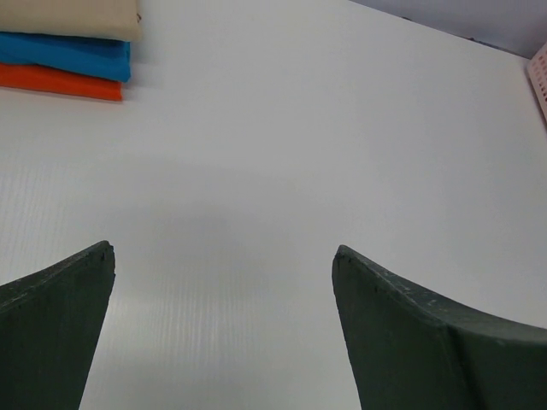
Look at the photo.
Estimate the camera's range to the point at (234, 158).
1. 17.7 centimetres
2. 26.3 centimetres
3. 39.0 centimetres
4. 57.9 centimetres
3.
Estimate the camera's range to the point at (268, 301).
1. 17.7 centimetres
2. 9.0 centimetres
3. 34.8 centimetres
3.
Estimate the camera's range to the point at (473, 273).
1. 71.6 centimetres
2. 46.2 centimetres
2.
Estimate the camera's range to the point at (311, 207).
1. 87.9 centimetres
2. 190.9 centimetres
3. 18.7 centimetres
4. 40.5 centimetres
4.
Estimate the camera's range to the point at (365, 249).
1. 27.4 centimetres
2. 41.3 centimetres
2.
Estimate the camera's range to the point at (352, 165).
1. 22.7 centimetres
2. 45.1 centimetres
2.
